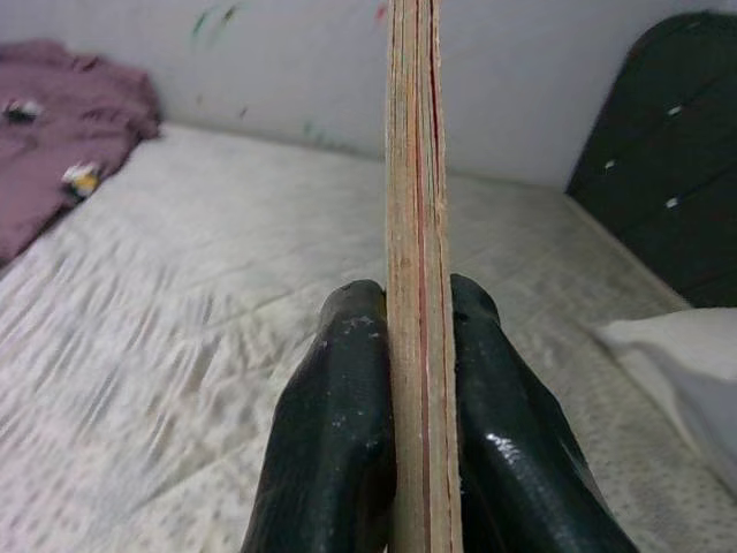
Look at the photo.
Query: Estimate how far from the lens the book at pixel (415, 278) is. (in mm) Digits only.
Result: 68
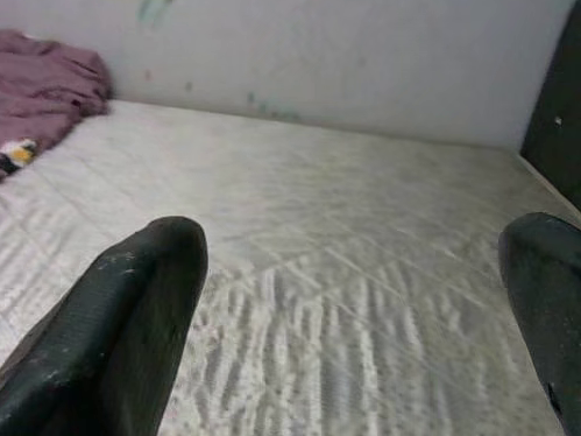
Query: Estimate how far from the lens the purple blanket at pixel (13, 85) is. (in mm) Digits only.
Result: 1215
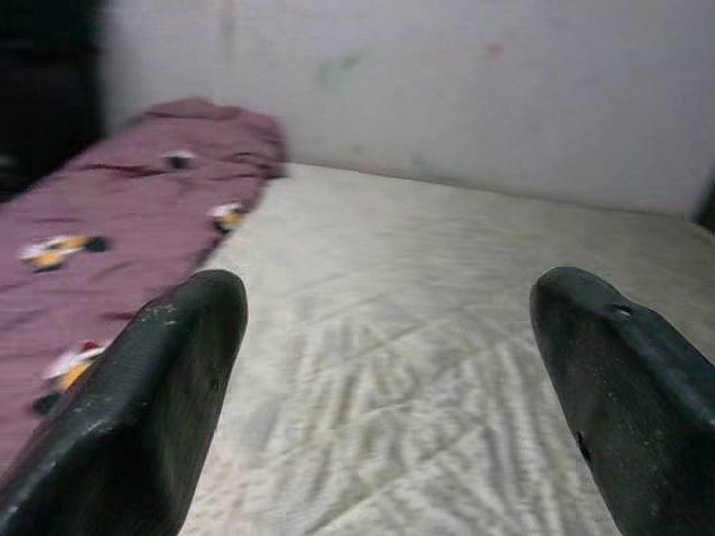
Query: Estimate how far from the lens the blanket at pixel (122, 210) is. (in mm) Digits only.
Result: 948
